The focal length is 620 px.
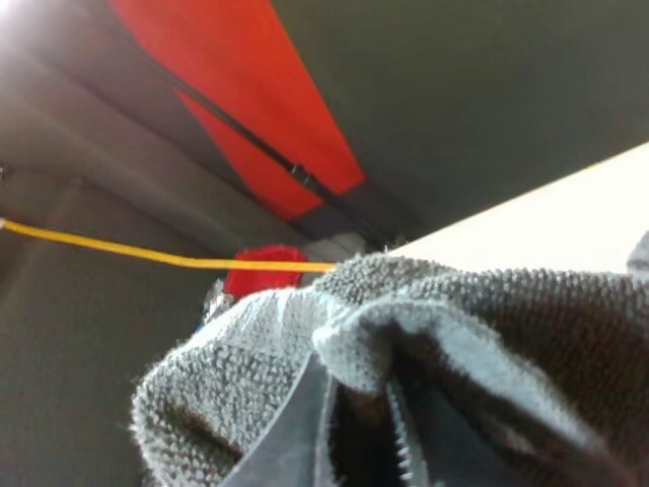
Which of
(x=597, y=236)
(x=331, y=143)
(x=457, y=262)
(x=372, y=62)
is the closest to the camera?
(x=597, y=236)

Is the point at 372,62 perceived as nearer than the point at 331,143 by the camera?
Yes

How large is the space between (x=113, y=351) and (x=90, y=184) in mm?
340

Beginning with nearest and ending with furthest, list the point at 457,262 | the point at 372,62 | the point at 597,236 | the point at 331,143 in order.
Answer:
the point at 597,236 → the point at 457,262 → the point at 372,62 → the point at 331,143

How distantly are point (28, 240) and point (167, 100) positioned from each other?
0.374 m

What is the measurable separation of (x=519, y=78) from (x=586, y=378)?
94.2 cm

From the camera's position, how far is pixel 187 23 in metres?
1.113

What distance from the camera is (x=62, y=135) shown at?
1159 millimetres

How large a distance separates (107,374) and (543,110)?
3.010 feet

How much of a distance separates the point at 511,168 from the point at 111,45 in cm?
77.4

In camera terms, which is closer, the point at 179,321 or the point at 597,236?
the point at 597,236

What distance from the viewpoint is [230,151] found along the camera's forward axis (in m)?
1.345

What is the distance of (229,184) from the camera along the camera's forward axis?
1418 mm

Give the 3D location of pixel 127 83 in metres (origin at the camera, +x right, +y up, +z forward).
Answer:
(-0.398, 0.330, 1.212)

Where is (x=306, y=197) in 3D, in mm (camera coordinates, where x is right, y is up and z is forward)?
(-57, 127, 1404)

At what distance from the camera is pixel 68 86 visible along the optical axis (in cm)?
119.2

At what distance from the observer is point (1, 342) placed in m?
1.084

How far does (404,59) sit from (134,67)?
20.12 inches

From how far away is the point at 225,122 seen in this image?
122.9 cm

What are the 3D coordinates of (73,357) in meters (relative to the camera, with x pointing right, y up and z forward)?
(-0.479, -0.194, 1.156)

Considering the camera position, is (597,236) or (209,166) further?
(209,166)

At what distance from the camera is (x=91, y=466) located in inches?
44.65

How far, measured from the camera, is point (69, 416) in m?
1.129
